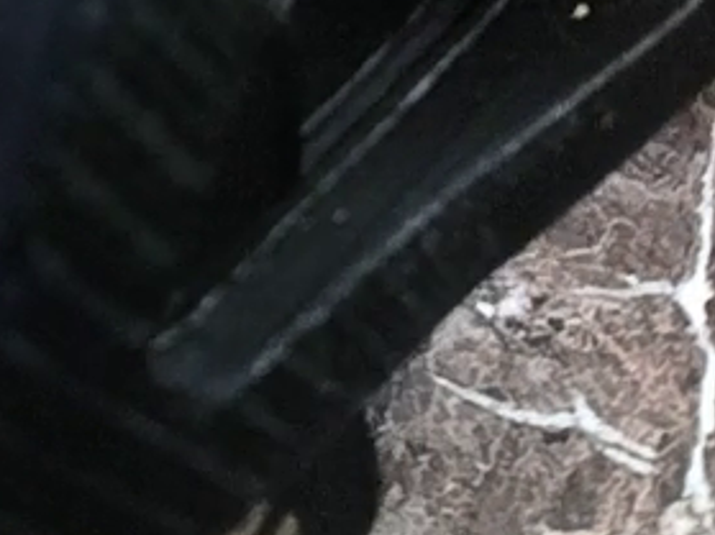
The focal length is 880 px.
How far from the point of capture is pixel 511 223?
55 millimetres

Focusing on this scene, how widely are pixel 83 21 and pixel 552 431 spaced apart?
0.760 feet

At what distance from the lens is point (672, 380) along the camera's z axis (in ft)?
0.86

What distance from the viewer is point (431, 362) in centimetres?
25.6

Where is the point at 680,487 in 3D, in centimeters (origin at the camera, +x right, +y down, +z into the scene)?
(9.4, 6.5, 24.0)

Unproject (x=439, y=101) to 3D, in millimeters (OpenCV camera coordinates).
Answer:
(5, -11, 57)

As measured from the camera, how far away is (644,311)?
27.9 cm

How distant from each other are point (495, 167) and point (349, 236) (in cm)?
1.0

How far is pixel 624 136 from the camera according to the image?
0.06 meters

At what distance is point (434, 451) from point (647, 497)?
63mm

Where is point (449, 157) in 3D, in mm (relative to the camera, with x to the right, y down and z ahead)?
(6, -7, 54)

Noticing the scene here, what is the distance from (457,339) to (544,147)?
21.1 centimetres

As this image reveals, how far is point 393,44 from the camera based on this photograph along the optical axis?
61mm

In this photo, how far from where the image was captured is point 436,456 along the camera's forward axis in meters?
0.24

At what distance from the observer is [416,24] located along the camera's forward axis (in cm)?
6.2

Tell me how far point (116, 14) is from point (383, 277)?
0.02 meters

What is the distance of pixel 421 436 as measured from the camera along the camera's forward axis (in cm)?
24.0
